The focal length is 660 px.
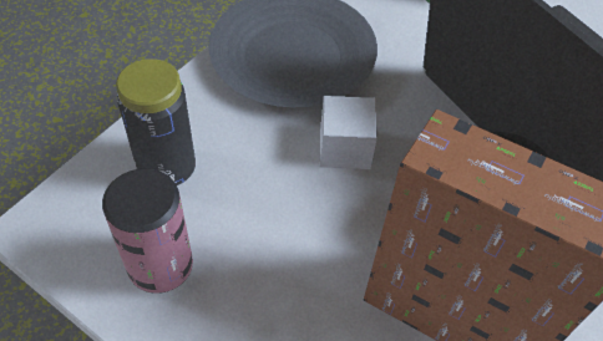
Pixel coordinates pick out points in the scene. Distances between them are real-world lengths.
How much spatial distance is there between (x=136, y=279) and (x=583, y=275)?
385mm

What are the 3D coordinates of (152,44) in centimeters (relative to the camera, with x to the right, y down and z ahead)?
(-41.2, -34.9, 182.3)

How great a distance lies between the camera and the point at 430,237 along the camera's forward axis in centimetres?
50.1

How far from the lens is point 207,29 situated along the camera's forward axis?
1.866m

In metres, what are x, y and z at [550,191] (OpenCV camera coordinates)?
(0.167, 0.014, 0.449)

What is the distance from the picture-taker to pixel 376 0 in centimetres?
90.1

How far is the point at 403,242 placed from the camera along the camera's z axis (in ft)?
1.725

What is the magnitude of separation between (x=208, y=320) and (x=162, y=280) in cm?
5.8

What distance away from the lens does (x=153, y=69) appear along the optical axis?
24.49 inches

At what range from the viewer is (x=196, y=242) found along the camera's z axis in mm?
667

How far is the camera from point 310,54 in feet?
2.723

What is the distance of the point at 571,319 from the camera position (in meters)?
0.480
